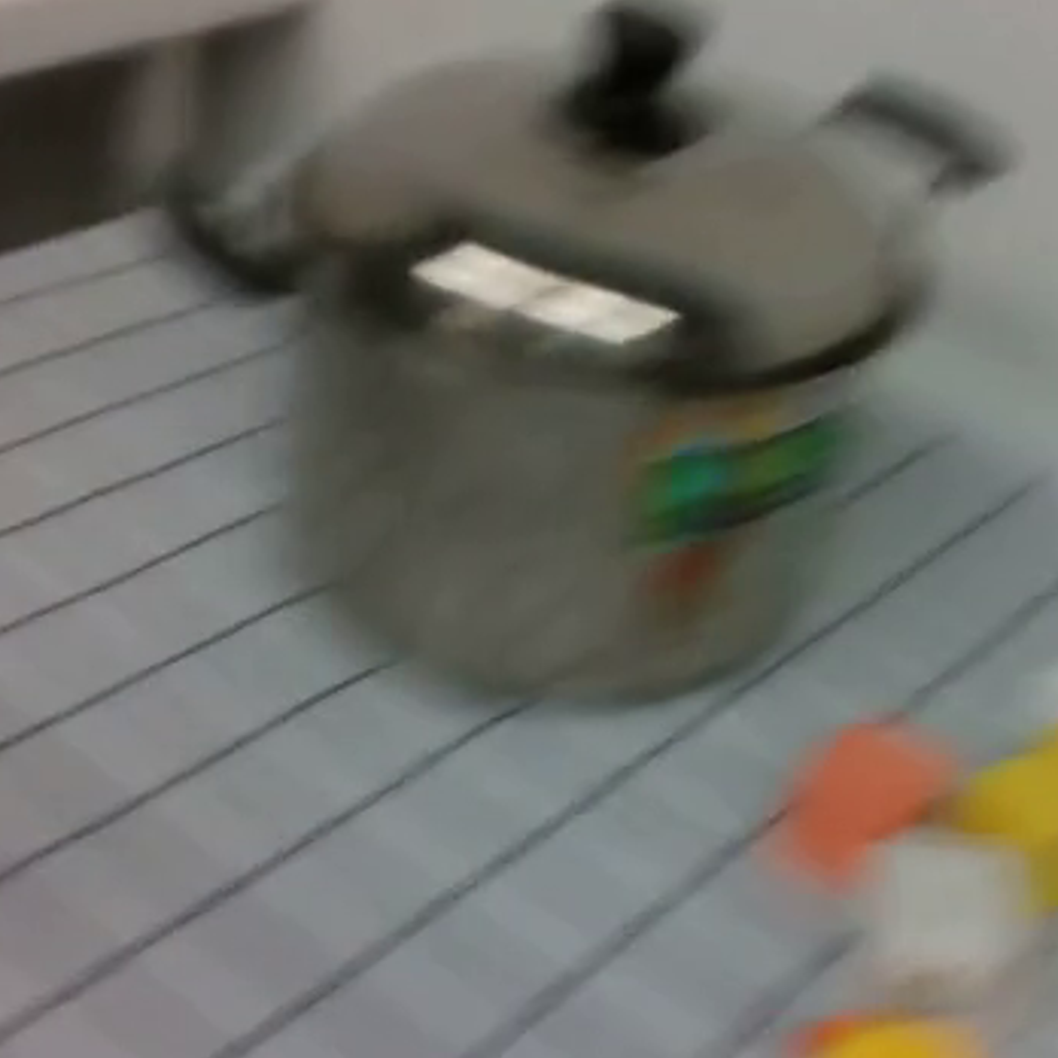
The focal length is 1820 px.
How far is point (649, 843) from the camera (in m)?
0.57
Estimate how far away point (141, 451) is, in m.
0.65
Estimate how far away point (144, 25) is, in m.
0.90
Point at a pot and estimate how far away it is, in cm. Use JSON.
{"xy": [521, 551], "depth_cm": 56.9}
